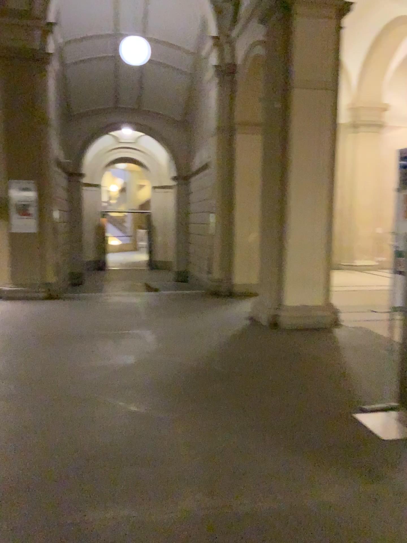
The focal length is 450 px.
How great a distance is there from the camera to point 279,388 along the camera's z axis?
3.82 metres

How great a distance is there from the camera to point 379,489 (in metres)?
2.40

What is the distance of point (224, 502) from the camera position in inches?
89.4

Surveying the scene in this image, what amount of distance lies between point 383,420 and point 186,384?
1605 millimetres

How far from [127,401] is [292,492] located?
5.12 feet

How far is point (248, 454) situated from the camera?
2742 mm

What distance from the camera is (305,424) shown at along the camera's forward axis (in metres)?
3.16

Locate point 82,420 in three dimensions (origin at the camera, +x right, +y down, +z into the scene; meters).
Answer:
(-0.84, 1.08, 3.15)

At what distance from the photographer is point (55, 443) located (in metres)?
2.83

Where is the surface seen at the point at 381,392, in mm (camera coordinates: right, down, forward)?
(1490, 1056, 3766)

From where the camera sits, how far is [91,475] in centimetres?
249

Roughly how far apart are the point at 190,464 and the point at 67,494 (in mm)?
689

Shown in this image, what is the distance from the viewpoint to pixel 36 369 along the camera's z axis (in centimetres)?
420

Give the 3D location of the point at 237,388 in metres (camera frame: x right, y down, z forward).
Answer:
(0.29, 1.03, 3.82)

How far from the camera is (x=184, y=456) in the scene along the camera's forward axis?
8.87ft
